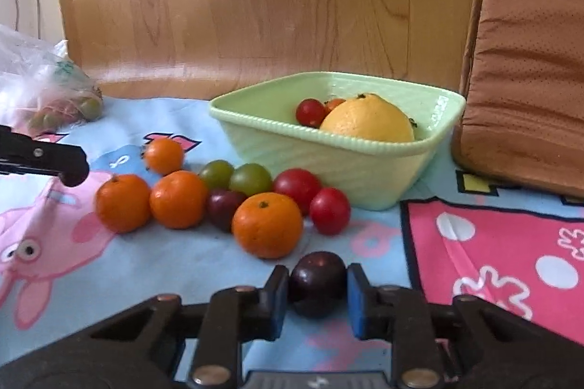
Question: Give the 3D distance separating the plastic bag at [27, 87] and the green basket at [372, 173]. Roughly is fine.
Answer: about 0.49 m

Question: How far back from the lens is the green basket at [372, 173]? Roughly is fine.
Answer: about 0.21 m

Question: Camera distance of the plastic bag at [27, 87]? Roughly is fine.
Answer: about 0.37 m

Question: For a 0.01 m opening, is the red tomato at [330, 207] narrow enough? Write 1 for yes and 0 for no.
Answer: 0

